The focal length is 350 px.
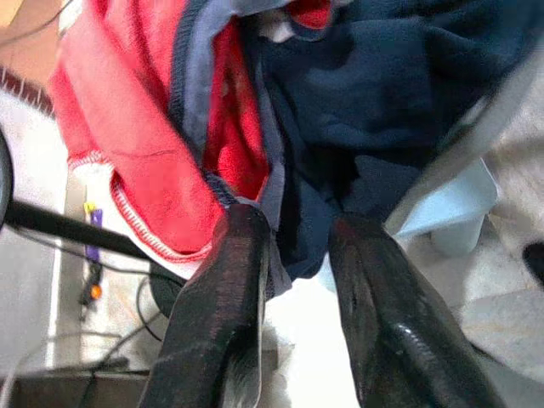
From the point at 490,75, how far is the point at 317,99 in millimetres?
89

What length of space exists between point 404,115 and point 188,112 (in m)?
0.107

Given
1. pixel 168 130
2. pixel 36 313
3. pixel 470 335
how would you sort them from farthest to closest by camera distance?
pixel 36 313 > pixel 470 335 > pixel 168 130

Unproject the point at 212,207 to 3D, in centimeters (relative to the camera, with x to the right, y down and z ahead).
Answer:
(-2.4, 0.2, 13.0)

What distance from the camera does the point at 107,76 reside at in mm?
144

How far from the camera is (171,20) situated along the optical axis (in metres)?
0.136

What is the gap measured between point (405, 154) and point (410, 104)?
0.031 m

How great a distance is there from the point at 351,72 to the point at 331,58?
0.013 metres

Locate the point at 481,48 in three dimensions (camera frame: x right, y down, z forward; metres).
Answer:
(0.102, -0.077, 0.168)

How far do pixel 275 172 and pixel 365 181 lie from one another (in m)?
0.057

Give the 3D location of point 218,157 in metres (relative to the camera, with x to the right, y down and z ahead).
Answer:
(-0.024, -0.020, 0.147)

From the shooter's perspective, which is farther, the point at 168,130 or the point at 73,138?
the point at 73,138

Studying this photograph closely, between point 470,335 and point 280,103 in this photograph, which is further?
point 470,335

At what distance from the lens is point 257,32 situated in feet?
0.559

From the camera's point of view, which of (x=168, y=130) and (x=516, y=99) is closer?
(x=168, y=130)

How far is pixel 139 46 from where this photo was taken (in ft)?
0.447

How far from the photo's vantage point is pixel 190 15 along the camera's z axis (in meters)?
0.132

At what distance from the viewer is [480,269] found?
2.177ft

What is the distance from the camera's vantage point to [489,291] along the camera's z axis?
0.649m

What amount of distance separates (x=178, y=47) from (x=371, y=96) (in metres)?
0.096

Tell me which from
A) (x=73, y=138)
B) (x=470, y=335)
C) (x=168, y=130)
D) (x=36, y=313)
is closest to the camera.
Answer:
(x=168, y=130)

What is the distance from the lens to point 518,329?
0.619 m

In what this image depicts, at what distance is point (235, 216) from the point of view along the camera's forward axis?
0.287 feet
